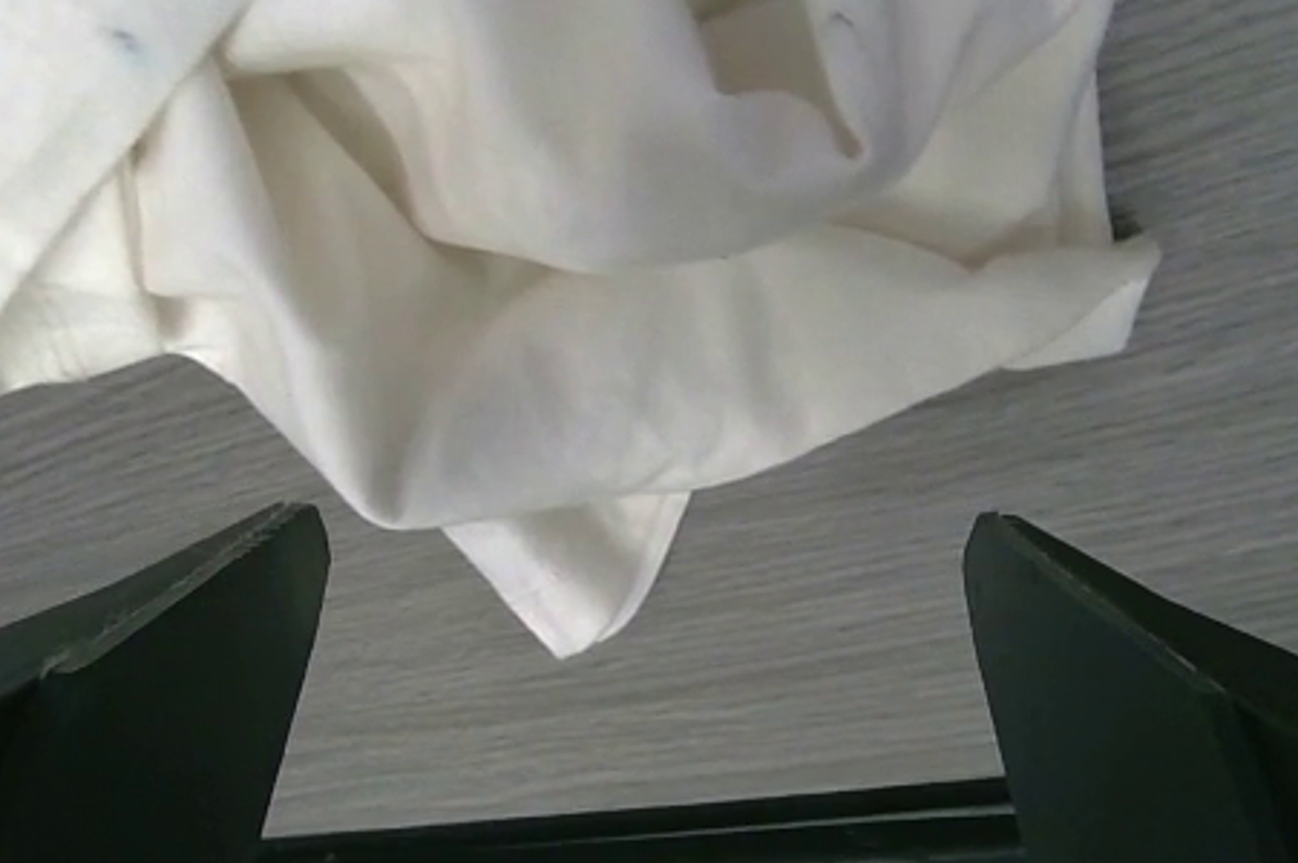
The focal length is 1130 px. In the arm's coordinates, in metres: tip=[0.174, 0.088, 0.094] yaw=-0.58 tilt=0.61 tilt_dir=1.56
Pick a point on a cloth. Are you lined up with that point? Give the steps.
Cloth: pixel (582, 576)
Spot straight below the gripper: (735, 417)
Gap right in the picture ≈ -0.039 m
Gap up in the picture ≈ -0.050 m
Picture right, in the arm's axes = (cos(yaw), sin(yaw)) = (cos(-0.58), sin(-0.58)) = (0.836, -0.548)
Picture up, in the arm's axes = (-sin(yaw), cos(yaw)) = (0.548, 0.836)
Move = gap right × picture right + gap up × picture up = -0.039 × (0.836, -0.548) + (-0.050) × (0.548, 0.836) = (-0.060, -0.020) m
New position = tip + move = (0.174, 0.088) + (-0.060, -0.020) = (0.114, 0.068) m
Distance to move = √((-0.060)² + (-0.020)²) = 0.063 m
Lined up (within 0.02 m)? 0.063 ≥ 0.02, so no
